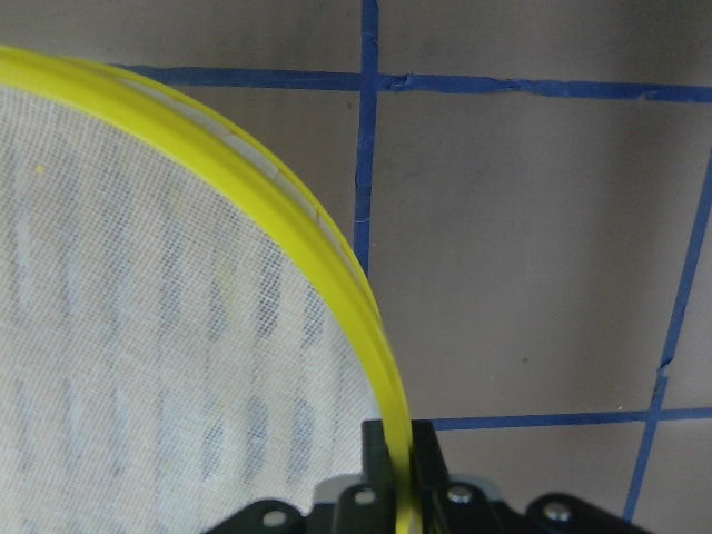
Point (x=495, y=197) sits 33 cm from the camera.
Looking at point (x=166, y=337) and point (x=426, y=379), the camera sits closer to point (x=166, y=337).
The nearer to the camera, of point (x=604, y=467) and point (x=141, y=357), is point (x=141, y=357).
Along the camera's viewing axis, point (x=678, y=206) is 35 cm out.
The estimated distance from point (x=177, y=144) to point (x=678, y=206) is 35 cm.
